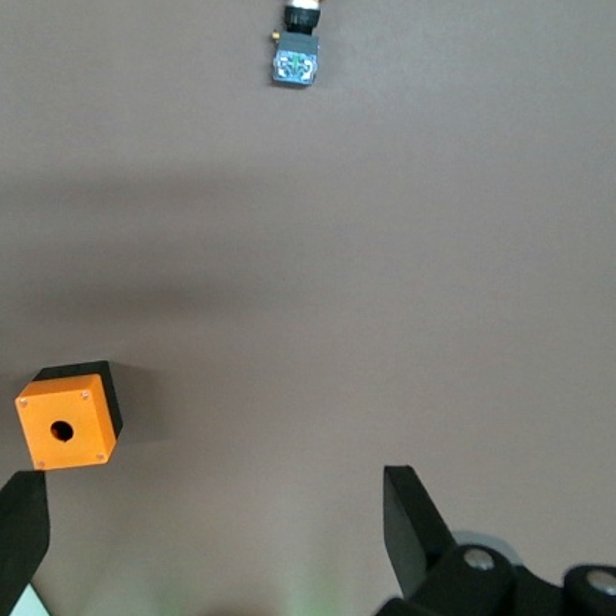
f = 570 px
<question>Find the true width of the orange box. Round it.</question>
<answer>9 centimetres</answer>
